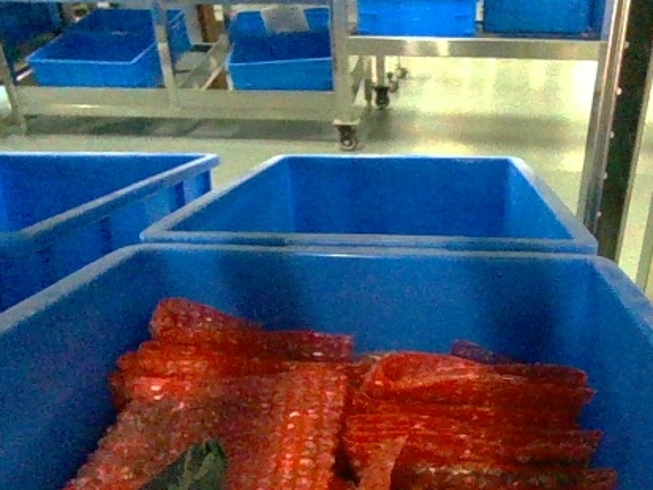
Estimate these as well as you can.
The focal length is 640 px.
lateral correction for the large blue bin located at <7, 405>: left
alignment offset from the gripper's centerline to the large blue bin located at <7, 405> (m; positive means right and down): (-0.214, 0.120)
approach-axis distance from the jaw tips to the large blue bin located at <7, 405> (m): 0.167
